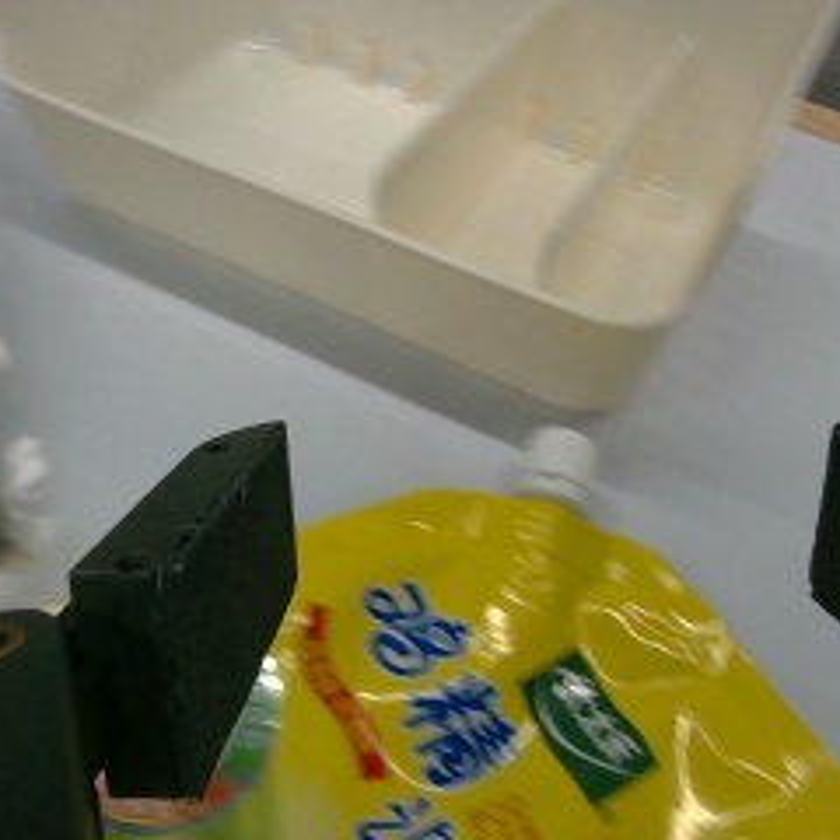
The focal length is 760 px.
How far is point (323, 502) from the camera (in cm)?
20.5
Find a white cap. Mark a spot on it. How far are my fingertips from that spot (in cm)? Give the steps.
Where the fingertips would meet: pixel (548, 477), depth ≈ 11.2 cm
White cap: pixel (558, 453), depth ≈ 19.8 cm
Forward = object depth - fingertip depth = 19.8 - 11.2 = 8.6 cm
Right of the fingertips ≈ 1.0 cm
Down from the fingertips ≈ 0.0 cm
Straight-line distance = √(forward² + right² + down²) = √(8.6² + 1.0² + 0.0²) = 8.7 cm
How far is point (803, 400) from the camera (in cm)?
24.9
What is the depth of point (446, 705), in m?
0.17
